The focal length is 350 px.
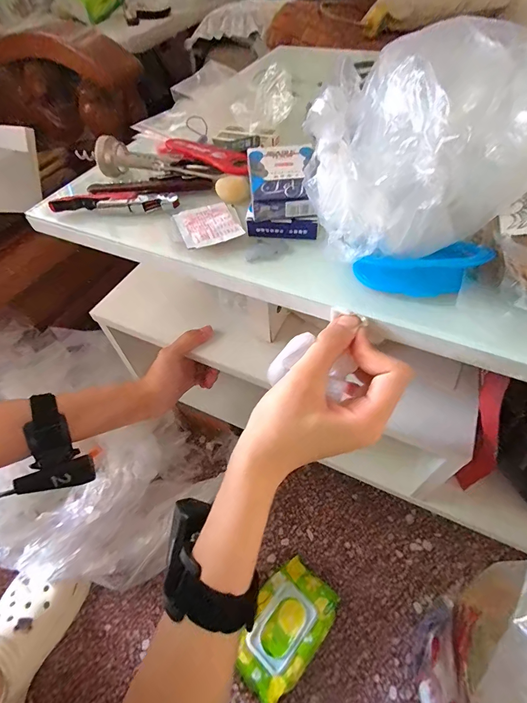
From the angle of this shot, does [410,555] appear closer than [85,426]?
No

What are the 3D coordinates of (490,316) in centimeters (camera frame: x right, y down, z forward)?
(14.7, -2.3, 22.7)

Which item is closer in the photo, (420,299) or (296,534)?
(420,299)

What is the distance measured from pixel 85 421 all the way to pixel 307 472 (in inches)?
16.93

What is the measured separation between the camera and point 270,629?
1.644ft

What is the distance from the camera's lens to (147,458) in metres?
0.558

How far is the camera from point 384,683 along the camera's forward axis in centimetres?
49.7

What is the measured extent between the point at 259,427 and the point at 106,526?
1.442 feet

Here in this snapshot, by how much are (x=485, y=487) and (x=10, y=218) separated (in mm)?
844

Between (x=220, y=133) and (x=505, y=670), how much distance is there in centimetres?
50.2

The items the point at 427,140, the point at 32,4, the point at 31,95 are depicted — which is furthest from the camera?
the point at 32,4

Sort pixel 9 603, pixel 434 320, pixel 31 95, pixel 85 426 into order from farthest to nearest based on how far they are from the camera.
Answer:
1. pixel 31 95
2. pixel 9 603
3. pixel 85 426
4. pixel 434 320

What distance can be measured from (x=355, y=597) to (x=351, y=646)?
6.2 centimetres

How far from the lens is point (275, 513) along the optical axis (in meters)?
0.628

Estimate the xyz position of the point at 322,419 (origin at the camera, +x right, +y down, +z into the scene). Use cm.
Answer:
(3.6, 4.2, 21.8)

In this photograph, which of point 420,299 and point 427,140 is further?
point 420,299

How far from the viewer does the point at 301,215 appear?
0.899ft

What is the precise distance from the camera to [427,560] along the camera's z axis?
0.577 metres

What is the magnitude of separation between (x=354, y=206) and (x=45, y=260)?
62.6 centimetres

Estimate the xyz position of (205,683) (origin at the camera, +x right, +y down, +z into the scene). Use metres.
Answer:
(-0.037, 0.212, 0.223)

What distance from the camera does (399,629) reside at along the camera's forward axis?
1.735 ft

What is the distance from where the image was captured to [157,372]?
1.313ft

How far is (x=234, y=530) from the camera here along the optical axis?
221mm
